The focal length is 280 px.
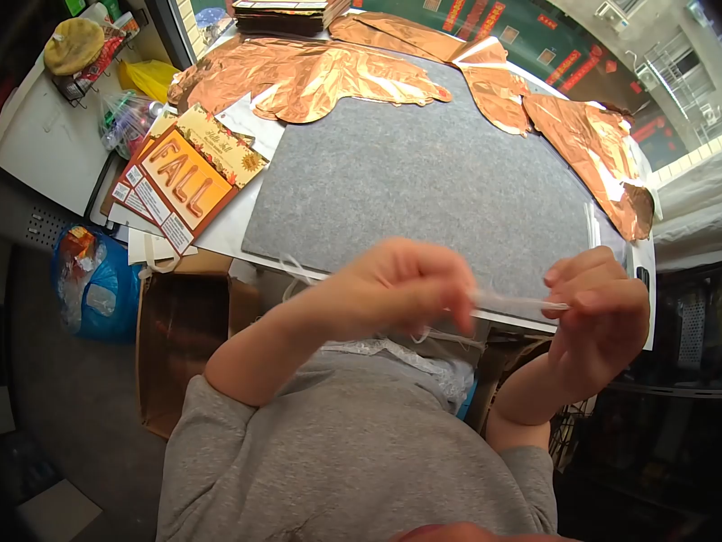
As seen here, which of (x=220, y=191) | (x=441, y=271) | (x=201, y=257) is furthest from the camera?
(x=201, y=257)

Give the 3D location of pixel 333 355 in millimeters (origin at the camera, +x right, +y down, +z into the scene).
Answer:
(-47, 142, 455)

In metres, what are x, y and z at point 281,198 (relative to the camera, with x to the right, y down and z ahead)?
(-0.096, -0.087, 0.320)

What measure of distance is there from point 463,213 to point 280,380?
0.310 metres

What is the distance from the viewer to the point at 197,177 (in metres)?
0.311

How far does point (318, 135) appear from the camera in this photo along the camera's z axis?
1.113 ft

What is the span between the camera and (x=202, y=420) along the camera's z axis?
22.4cm

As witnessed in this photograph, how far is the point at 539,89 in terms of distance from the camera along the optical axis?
434mm

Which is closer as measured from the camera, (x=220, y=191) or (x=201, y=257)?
(x=220, y=191)

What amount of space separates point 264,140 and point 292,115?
5.4 cm

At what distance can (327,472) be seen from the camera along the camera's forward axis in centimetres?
19.7

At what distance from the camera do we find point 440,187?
0.348 m

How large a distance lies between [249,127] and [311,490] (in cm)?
44.3

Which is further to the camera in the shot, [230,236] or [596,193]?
[596,193]

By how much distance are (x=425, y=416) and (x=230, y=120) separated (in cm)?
48.4

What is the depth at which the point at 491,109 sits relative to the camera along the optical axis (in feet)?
1.274

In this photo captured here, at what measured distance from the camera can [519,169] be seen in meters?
0.374

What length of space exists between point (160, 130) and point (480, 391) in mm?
903

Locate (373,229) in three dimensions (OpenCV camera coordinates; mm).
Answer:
(15, -50, 329)

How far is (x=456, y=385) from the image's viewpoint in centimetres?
49.7

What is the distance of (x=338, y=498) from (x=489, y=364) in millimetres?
595

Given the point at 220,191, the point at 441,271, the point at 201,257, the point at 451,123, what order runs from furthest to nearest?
1. the point at 201,257
2. the point at 451,123
3. the point at 220,191
4. the point at 441,271
